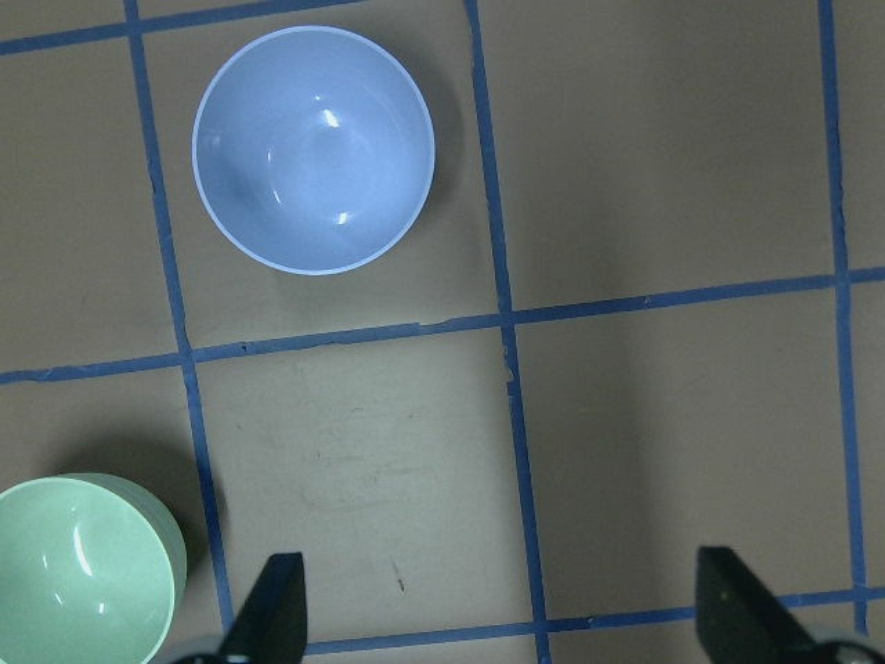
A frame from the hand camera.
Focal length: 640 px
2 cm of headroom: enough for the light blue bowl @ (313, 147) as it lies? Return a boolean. False
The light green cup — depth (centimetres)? That's 44.9 cm.
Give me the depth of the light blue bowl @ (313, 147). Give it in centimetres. It's 40.3 cm away.
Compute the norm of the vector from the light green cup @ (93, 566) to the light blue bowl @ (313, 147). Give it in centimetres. roughly 32.9 cm
